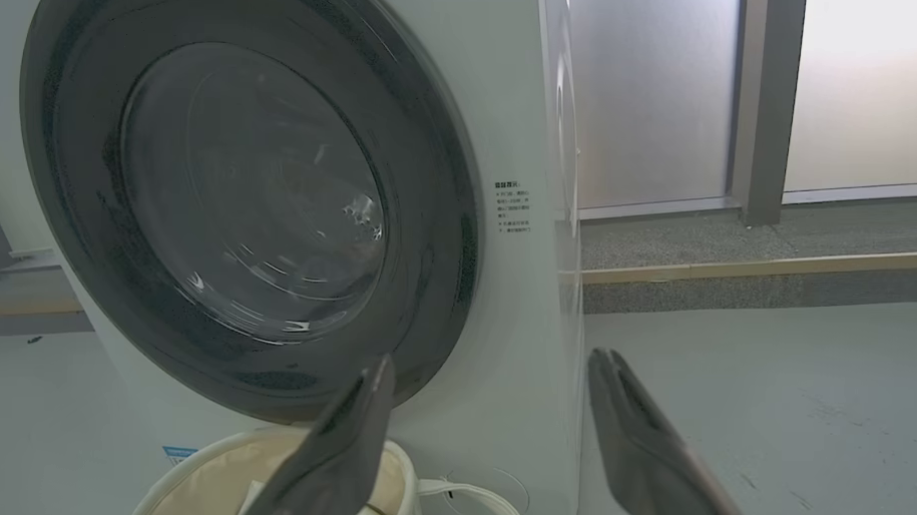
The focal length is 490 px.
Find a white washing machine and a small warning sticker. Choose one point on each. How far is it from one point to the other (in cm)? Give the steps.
White washing machine: at (286, 101), depth ≈ 46.7 cm
Small warning sticker: at (508, 194), depth ≈ 45.2 cm
Gap across the image ≈ 23.0 cm
Depth gap = 46.7 - 45.2 = 1.5 cm
Total distance = √(gap across the image² + depth gap²) = √(23.0² + 1.5²) = 23.0 cm
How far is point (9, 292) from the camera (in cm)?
167.4
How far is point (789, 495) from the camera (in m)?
0.68
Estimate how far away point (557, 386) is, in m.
0.54
